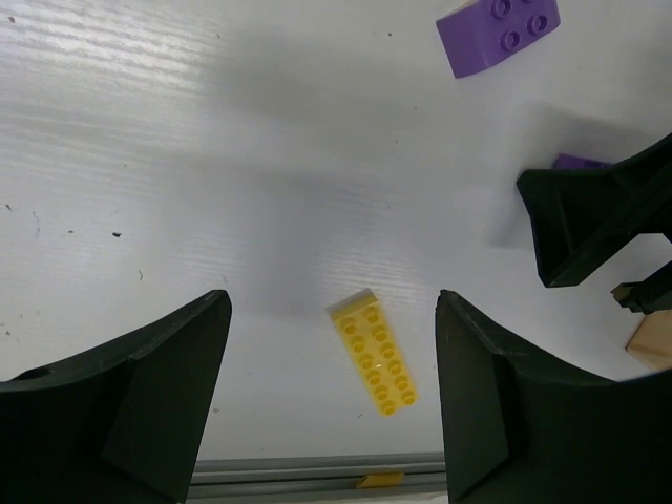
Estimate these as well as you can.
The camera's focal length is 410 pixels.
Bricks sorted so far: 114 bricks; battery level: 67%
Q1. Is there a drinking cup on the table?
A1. No, there's no cup in view.

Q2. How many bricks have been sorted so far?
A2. 114 bricks

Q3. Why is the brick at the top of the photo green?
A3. It isn't green; it's purple.

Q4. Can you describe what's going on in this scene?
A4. A dark gripper's fingers reach in from the bottom of the view over a pale, speckled surface with a few toy building bricks on it. Another black gripper-like part comes in from the right, partly hiding one of the bricks. A light brown object sits at the right edge, and a grey rail runs along the bottom.

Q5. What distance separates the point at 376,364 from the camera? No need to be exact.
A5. Close to 28 centimeters.

